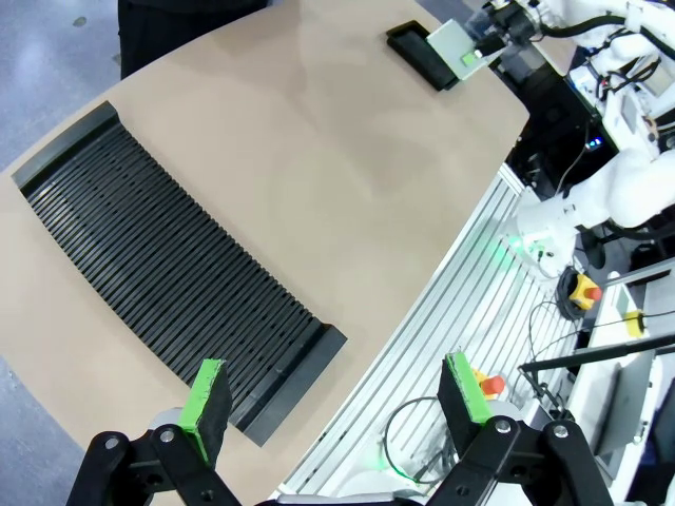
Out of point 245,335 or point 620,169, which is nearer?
point 245,335

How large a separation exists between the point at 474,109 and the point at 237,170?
0.588m

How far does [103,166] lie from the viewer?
0.447m

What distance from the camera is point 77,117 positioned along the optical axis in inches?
18.22

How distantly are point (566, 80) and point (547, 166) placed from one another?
1.105 meters

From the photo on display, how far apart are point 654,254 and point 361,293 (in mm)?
3493

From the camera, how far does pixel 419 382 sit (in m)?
0.740

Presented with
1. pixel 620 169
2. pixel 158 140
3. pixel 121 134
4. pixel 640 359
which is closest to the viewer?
pixel 121 134

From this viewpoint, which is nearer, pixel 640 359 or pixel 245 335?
pixel 245 335

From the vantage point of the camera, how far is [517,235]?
96.1 centimetres

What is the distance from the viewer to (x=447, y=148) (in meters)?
0.738

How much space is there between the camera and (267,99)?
0.605 metres

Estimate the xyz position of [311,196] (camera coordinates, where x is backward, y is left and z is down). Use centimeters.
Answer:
(-58.5, 3.9, -9.6)

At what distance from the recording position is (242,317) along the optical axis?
470mm

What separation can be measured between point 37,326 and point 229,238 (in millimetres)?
289

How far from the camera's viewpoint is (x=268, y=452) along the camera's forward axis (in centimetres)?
45.2

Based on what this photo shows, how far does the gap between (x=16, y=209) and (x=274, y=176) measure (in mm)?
394

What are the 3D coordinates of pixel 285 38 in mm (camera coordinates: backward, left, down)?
(-660, 101, -431)

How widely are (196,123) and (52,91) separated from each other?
57.00 inches

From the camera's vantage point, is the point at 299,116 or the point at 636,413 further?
the point at 636,413

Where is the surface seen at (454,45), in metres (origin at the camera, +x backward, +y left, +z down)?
(-0.668, -0.237, -0.432)

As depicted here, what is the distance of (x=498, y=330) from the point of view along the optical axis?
34.06 inches

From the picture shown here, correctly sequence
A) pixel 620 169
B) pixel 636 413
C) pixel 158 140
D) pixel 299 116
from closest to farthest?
pixel 158 140 → pixel 299 116 → pixel 620 169 → pixel 636 413
